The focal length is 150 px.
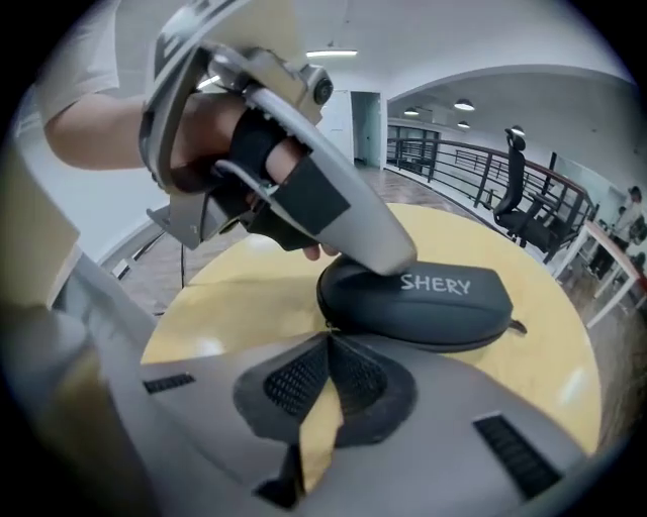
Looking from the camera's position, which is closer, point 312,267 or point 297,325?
point 297,325

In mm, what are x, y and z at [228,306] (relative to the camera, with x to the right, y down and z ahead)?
(-115, 59, 154)

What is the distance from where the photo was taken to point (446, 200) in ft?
7.032

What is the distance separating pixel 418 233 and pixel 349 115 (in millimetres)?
4925

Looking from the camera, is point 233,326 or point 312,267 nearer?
point 233,326

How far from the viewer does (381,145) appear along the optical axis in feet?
12.349

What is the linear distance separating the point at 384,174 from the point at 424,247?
14.196ft

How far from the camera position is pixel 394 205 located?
0.310 meters

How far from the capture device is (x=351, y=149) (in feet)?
12.799

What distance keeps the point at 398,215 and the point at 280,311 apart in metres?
0.262

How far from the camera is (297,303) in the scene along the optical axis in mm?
155

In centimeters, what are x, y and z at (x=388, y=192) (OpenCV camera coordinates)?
(108.8, -115.0, 253.4)

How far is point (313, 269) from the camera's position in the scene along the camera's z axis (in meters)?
0.192

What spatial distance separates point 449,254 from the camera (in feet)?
0.590

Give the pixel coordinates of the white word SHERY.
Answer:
(437, 285)

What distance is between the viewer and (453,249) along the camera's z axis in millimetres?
187

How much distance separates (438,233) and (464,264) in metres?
0.074
